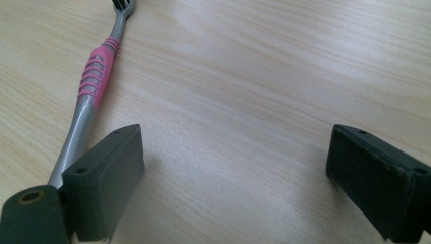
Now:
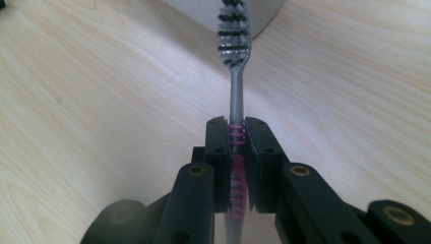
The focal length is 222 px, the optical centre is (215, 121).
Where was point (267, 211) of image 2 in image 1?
on the gripper
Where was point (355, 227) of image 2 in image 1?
on the gripper
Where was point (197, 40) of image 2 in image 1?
out of view
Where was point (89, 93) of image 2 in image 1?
out of view
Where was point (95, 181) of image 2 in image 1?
out of view
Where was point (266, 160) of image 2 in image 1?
on the gripper
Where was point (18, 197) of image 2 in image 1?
out of view
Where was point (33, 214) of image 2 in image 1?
out of view
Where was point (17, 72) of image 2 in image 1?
out of view
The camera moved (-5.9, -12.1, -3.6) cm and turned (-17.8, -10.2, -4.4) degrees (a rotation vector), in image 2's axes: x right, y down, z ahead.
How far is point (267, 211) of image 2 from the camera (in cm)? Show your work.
Match in image 1: it moves with the camera, so can't triangulate
Depth ~ 8.1 cm
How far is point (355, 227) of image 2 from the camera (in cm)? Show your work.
Match in image 1: it moves with the camera, so can't triangulate
Depth ~ 4.9 cm
